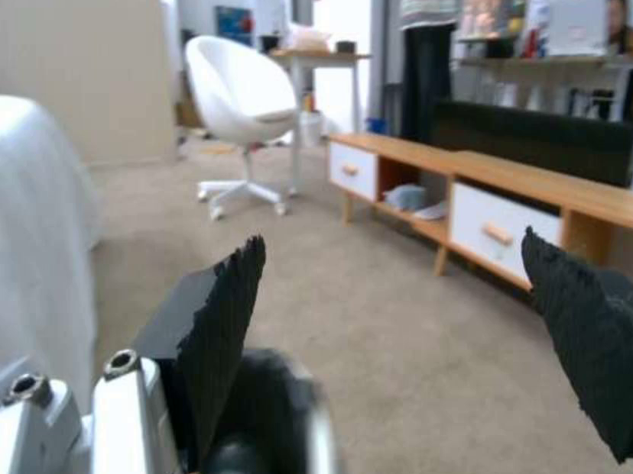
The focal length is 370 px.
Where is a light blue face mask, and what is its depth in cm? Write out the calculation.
Pixel: (405, 198)
Endpoints: (384, 197), (425, 197)
Size in pixels = 425 - 384 = 41 px
True size ≈ 19.9 cm
Depth = focal length * true size / size in pixels = 370 * 19.9 / 41 = 179.6 cm
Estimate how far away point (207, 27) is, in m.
4.28
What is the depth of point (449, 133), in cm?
191.1
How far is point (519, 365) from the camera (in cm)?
116.8
